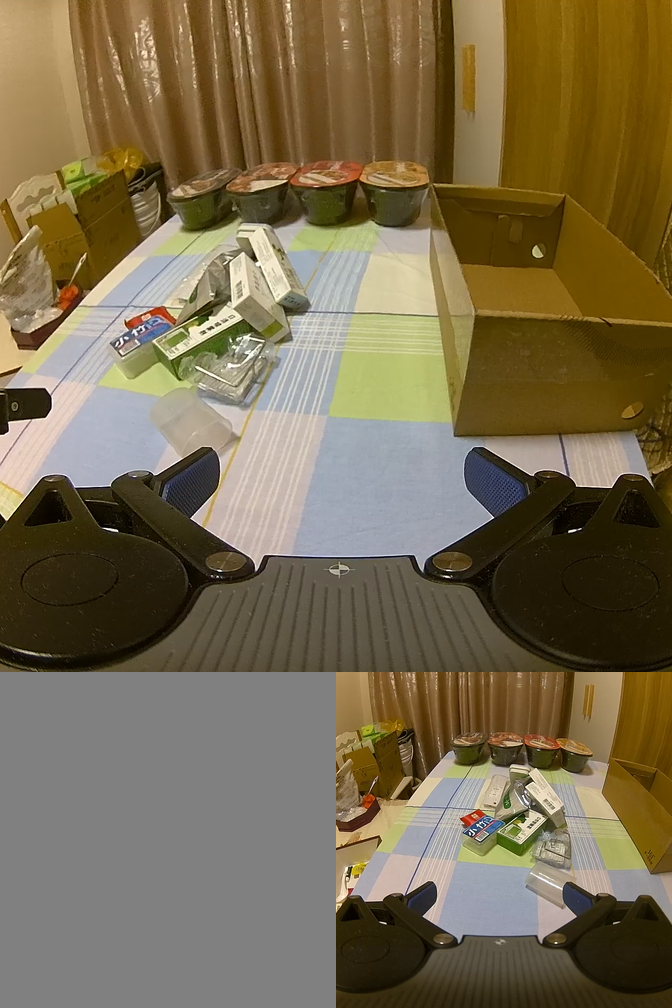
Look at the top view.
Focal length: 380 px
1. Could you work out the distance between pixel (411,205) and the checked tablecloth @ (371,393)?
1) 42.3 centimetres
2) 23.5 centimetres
1)
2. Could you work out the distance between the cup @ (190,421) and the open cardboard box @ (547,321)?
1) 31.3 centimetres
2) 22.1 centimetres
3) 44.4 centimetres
1)
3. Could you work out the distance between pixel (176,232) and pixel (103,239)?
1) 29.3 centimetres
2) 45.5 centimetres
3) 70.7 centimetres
3)
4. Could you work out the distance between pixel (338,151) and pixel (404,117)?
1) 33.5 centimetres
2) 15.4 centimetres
1)
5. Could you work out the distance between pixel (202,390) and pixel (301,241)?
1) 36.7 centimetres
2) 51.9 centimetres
1)
